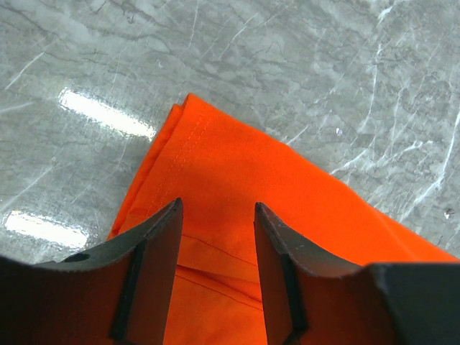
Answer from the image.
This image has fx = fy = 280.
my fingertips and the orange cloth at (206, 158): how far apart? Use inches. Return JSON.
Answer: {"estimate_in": 2.4}
